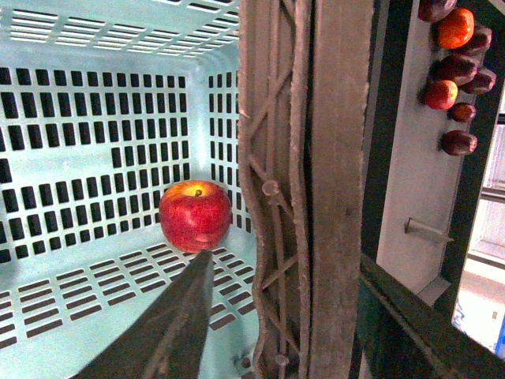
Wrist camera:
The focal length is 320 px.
In my own camera frame, to point at the brown handles I have to go up.
The gap from the gripper tips to the apple is around 23.7 centimeters.
The lateral shift required before the jaws line up with the brown handles is 1.0 centimeters right.
